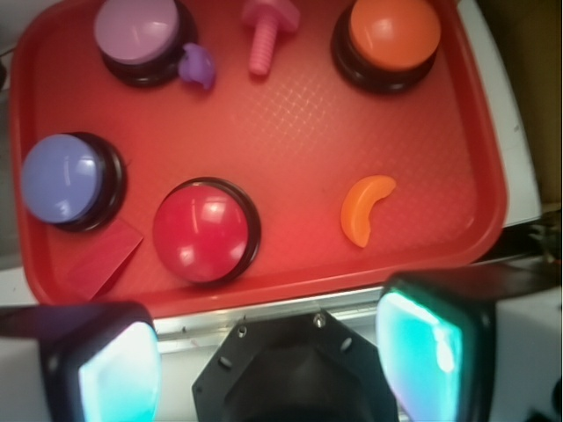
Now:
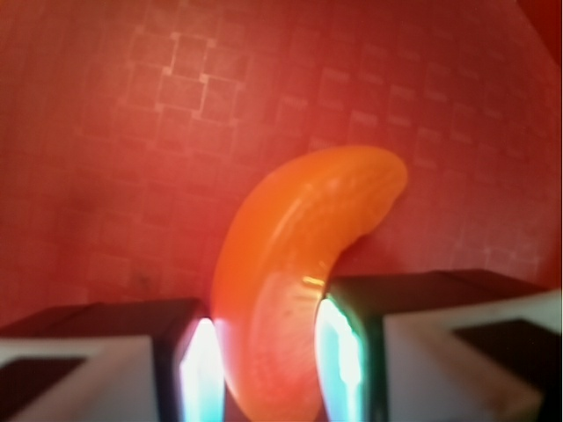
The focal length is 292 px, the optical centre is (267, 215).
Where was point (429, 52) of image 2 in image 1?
[424, 162]
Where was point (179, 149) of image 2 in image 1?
[344, 164]
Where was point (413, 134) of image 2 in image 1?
[408, 184]
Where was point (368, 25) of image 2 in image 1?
[408, 149]
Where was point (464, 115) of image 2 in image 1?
[427, 184]
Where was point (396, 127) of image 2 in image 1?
[404, 180]
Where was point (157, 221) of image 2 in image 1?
[332, 179]
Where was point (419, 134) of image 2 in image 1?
[410, 184]
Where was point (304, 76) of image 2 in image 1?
[384, 157]
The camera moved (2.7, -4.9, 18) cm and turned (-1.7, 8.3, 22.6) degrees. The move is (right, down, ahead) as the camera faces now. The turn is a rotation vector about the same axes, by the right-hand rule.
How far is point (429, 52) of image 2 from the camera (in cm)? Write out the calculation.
In image 1: (424, 162)
Lens distortion: too large to triangulate
Estimated depth ≈ 7.0 cm
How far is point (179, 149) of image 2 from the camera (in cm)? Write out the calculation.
In image 1: (344, 164)
Lens distortion: small
With the camera's turn undone = (344, 164) rotated by (1.7, -8.3, -22.6) degrees = (275, 139)
Disparity in x = 275 - 179 = 96 px
Pixels from centre = 275 - 267 = 8 px
Depth = (focal length × move right - pixels from centre × move ahead) / disparity = (292 × 2.7 - 8 × 18) / 96 = (788.4 - 144) / 96 = 644.4 / 96 = 6.7 cm
